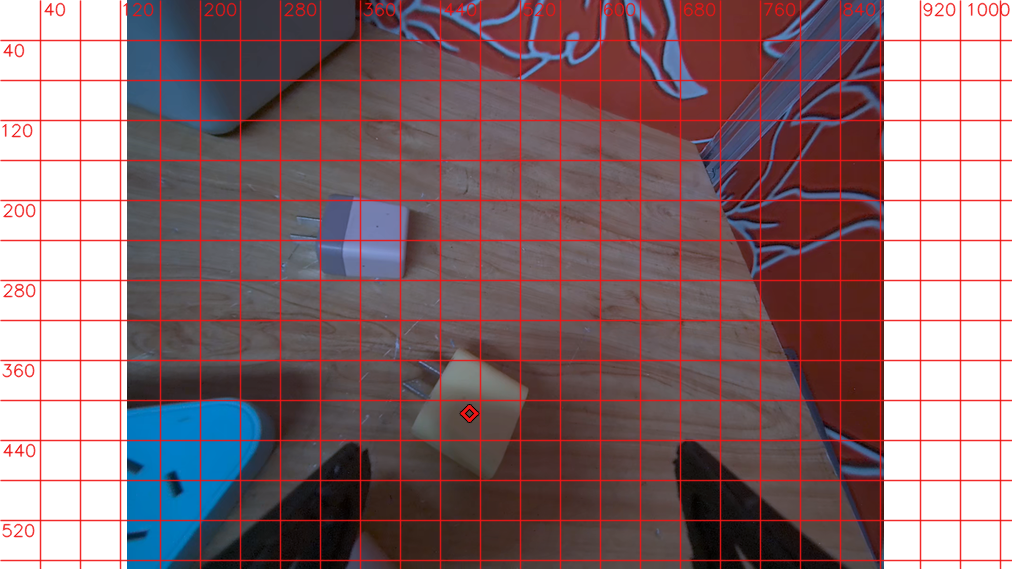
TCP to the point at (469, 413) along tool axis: 44 mm
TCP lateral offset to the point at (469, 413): 25 mm to the left
